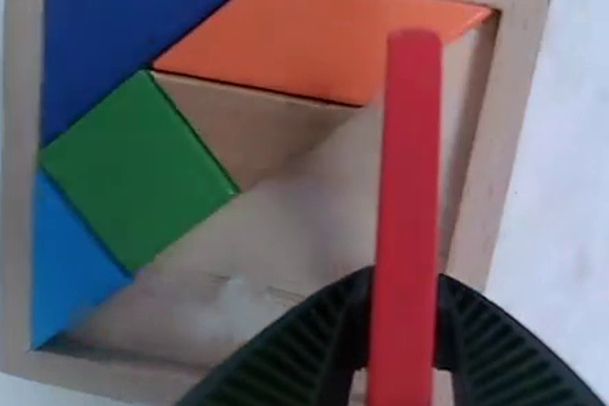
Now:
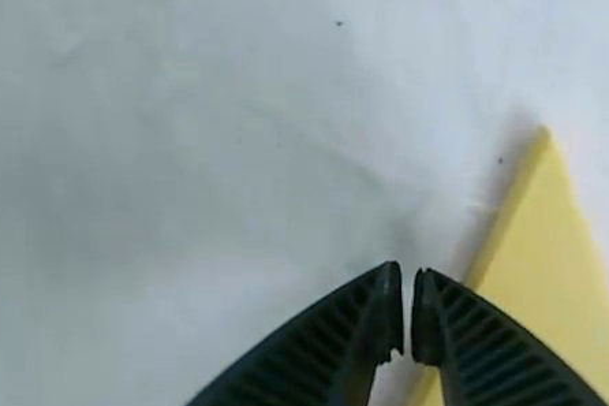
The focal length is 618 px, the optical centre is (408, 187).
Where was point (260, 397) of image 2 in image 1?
on the gripper
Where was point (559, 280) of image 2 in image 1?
out of view
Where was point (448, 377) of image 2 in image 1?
on the gripper
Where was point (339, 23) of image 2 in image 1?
out of view
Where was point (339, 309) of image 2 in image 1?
on the gripper
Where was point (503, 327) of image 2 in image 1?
on the gripper
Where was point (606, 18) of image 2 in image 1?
out of view
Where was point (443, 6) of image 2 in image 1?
out of view
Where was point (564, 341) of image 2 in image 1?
out of view
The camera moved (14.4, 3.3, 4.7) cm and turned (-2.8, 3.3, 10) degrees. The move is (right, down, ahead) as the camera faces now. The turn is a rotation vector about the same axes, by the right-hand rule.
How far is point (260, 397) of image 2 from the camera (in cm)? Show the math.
Match in image 1: it moves with the camera, so can't triangulate
Depth by eye ≈ 9.3 cm
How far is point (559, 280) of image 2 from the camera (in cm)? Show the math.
Match in image 1: out of view, so can't triangulate
Depth by eye ≈ 12.5 cm
